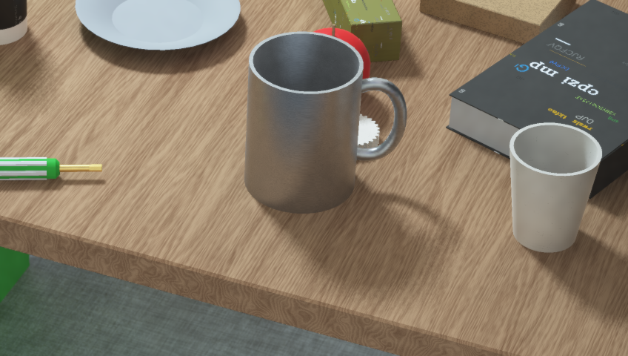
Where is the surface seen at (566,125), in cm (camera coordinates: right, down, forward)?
(19.0, -3.9, 171.2)

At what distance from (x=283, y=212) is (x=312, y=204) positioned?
0.02 metres

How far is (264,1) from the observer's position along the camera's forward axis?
1.99 meters

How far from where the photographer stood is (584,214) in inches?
69.05

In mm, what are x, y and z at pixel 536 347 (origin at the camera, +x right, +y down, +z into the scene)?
(159, 121, 1621)

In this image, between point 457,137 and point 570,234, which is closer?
point 570,234

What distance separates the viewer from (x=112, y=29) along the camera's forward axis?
6.312 ft

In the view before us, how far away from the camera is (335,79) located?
175.5 cm

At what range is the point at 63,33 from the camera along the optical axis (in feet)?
6.33

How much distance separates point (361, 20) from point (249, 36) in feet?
0.34

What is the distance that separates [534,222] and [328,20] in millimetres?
355

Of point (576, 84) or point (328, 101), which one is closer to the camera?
point (328, 101)

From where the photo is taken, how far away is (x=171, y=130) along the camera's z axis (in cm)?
181.8

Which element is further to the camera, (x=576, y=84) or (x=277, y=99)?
(x=576, y=84)

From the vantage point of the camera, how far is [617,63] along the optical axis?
1.87 meters

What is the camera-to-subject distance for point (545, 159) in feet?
5.66

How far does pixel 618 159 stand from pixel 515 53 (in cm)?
14.9

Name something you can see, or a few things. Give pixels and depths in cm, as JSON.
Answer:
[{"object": "cup", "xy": [551, 183], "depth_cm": 166.4}]
